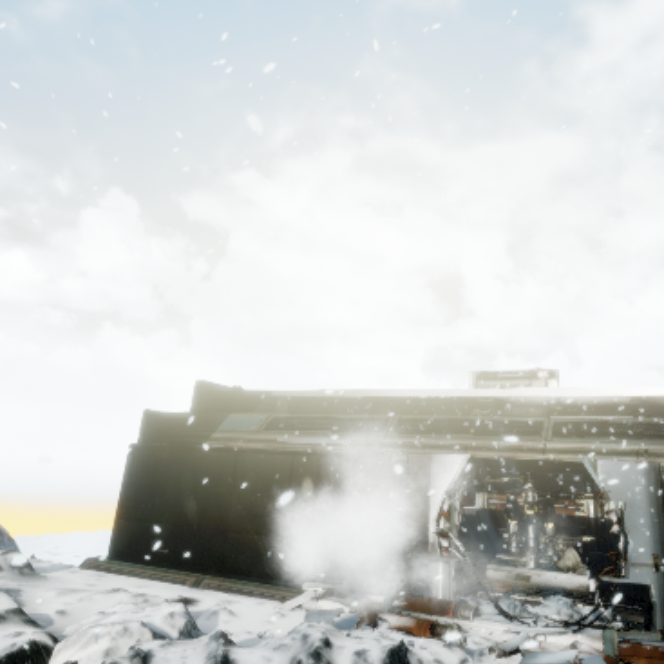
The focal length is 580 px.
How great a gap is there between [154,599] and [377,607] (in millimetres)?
4182

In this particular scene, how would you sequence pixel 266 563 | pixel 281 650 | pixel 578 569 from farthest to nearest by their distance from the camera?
pixel 578 569 → pixel 266 563 → pixel 281 650

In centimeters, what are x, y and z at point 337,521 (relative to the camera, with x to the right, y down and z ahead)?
(21, 401, 1304)

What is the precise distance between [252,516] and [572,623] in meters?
7.14

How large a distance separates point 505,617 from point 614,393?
19.4 feet

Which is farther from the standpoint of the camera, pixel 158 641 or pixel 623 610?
pixel 623 610

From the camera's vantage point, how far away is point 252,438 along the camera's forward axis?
15.2 meters

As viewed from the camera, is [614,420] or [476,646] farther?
[614,420]

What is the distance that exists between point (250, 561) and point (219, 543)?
0.96 meters

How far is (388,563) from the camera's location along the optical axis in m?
12.5

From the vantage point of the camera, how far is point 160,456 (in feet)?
52.4

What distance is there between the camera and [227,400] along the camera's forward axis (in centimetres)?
1882

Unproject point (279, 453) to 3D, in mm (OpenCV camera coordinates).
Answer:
(-1131, 2783, 14170)

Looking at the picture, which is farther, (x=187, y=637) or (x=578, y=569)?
(x=578, y=569)

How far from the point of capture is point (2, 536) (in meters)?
19.1

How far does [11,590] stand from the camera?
40.5ft

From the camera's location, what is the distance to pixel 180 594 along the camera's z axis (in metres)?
12.9

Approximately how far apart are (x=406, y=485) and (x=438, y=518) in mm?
888

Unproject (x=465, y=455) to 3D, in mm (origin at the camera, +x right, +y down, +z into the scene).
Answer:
(2633, 2344, 11320)

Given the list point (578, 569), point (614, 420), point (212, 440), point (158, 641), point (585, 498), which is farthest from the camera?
point (585, 498)

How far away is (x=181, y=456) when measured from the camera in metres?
15.6

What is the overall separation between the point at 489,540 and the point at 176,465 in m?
10.3

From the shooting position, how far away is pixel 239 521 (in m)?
14.3
